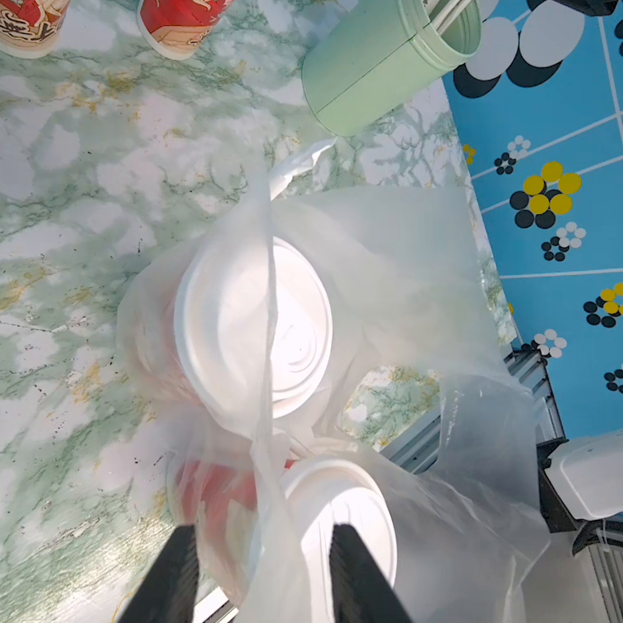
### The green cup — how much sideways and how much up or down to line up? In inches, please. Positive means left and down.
-4.8, -4.5

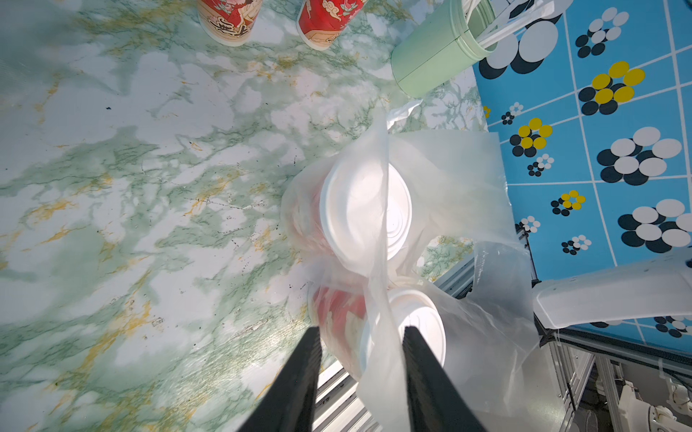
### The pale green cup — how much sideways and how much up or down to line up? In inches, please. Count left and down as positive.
-5.4, -4.7

